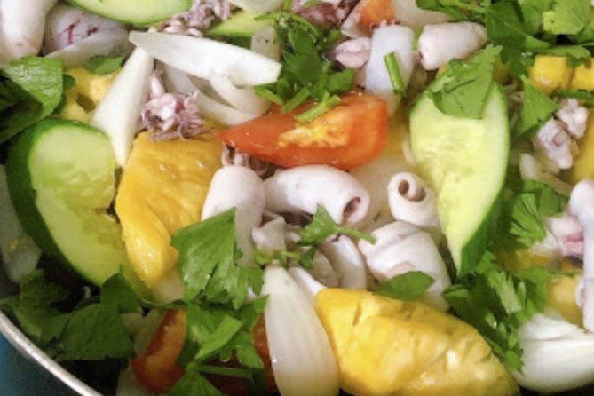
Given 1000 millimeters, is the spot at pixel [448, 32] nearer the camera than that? Yes.
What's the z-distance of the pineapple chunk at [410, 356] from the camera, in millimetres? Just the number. 454
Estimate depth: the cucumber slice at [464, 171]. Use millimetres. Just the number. 506
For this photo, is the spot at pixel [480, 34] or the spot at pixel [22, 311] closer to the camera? spot at pixel [22, 311]
